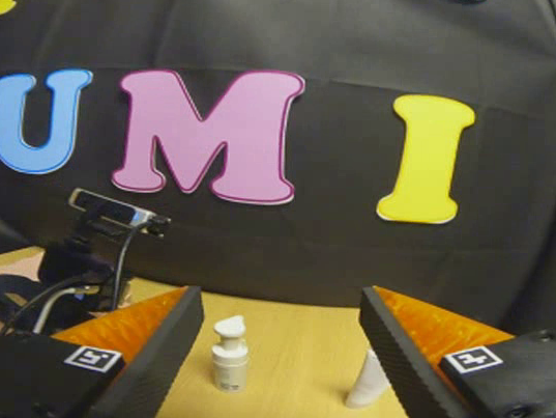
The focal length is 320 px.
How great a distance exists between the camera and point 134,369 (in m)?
0.072

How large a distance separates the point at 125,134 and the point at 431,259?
0.717 metres

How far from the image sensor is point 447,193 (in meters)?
0.558

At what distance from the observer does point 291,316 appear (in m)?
0.634

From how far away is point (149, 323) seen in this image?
0.107m

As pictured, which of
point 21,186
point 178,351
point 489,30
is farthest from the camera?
point 21,186

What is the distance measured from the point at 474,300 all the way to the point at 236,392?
0.587m

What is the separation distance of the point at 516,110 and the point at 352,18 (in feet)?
1.400

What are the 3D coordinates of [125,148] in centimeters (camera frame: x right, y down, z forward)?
(-32.7, -14.0, 60.3)

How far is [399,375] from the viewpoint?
86 millimetres

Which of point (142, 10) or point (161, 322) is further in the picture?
point (142, 10)

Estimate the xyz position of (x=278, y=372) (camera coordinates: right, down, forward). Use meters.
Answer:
(-0.001, 0.305, 0.443)

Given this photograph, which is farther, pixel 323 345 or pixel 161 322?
pixel 323 345

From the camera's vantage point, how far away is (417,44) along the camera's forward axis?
496 millimetres

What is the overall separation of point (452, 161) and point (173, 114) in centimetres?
56.5

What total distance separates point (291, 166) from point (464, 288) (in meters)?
0.511

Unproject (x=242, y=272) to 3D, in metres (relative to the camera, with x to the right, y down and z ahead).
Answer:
(-0.073, 0.151, 0.644)

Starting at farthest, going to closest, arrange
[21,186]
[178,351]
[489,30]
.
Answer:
[21,186]
[489,30]
[178,351]

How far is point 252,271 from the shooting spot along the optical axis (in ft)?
2.100

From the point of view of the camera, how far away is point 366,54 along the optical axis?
0.513 metres

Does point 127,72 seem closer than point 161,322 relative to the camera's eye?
No

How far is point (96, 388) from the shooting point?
0.055 m

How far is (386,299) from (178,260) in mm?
592
